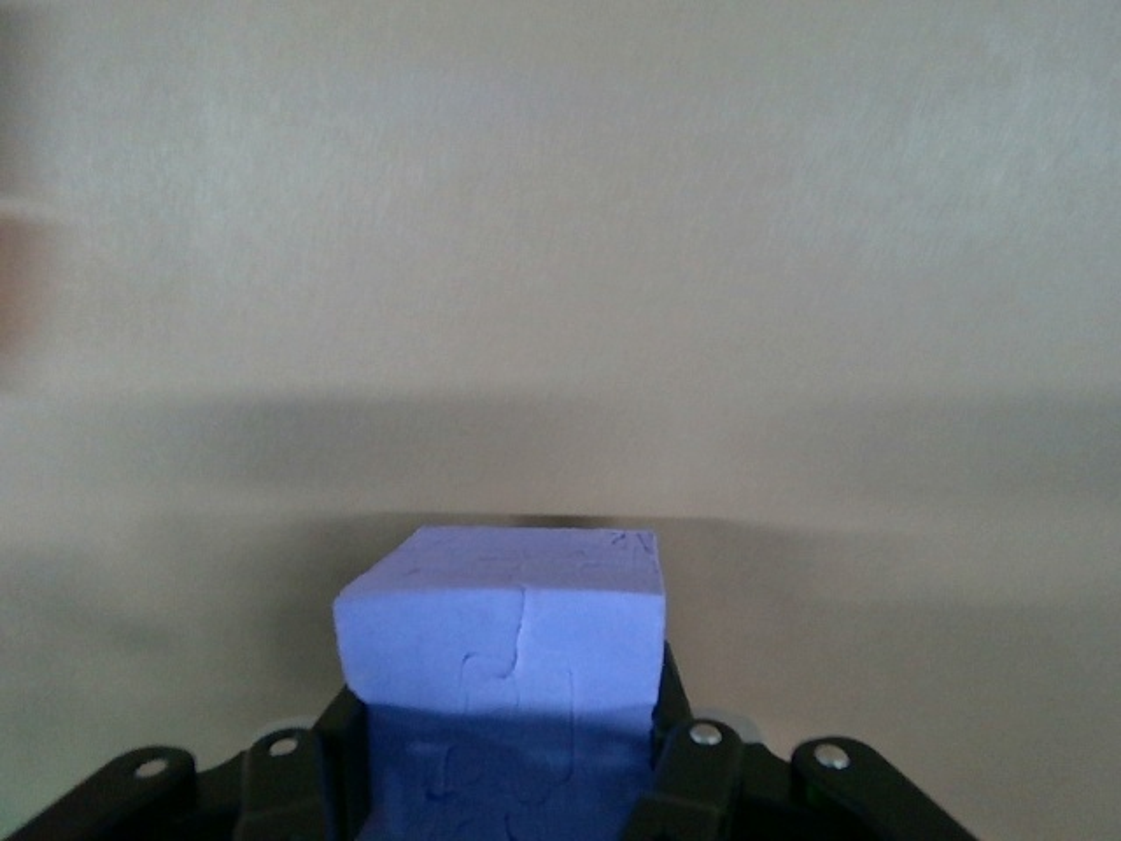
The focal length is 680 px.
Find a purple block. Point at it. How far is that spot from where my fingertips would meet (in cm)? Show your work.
Where the fingertips would meet: at (520, 670), depth ≈ 16.4 cm
Purple block: at (500, 649), depth ≈ 12.0 cm
Forward = object depth - fingertip depth = 12.0 - 16.4 = -4.4 cm
Right of the fingertips ≈ -0.1 cm
Down from the fingertips ≈ -2.0 cm
Straight-line distance = sqrt(forward^2 + right^2 + down^2) = sqrt((-4.4)^2 + (-0.1)^2 + (-2.0)^2) = 4.8 cm
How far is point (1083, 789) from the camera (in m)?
0.213
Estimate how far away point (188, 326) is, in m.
0.227
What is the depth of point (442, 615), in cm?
12.0
